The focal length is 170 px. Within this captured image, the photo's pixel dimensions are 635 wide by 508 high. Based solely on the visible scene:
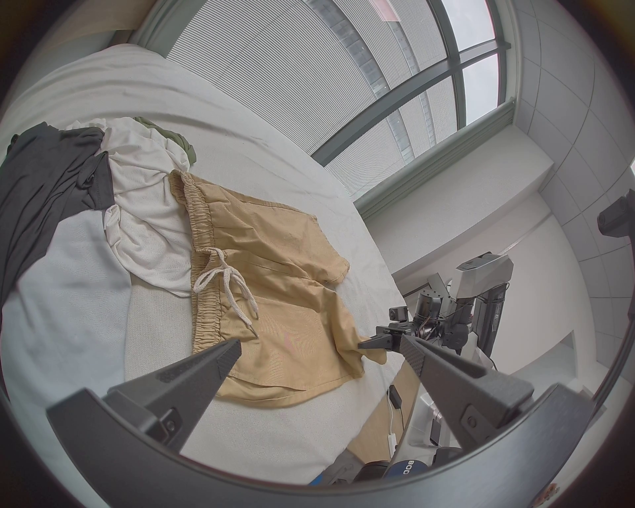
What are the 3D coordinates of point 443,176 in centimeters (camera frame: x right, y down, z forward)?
(160.0, -97.3, 173.8)

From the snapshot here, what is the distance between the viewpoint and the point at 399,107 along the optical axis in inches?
42.29

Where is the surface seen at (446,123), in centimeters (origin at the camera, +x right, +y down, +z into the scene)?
(140.0, -139.9, 126.4)

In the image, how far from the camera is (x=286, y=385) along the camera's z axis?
0.681 feet

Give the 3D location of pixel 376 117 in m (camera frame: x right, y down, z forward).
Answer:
(0.487, -1.104, 1.117)

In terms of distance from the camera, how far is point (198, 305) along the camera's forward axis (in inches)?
7.19

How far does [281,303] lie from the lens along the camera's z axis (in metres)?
0.30

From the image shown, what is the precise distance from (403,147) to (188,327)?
204.0 cm

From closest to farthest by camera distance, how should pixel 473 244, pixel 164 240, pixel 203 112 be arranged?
pixel 164 240 → pixel 203 112 → pixel 473 244

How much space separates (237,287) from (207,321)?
0.07 m

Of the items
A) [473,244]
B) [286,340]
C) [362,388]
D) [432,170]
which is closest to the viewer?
[286,340]

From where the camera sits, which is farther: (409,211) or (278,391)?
(409,211)

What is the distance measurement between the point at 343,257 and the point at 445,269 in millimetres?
2468

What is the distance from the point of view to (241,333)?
0.20 m

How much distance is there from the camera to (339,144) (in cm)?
129.4

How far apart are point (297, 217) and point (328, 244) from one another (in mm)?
140

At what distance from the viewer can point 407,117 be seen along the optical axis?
3.844 feet

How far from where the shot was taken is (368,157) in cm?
149.4

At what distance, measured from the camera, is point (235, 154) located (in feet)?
1.40

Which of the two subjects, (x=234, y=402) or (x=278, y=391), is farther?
(x=278, y=391)

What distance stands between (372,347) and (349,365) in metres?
0.08

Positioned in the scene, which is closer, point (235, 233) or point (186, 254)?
point (186, 254)

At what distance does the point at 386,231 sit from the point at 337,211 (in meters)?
1.43
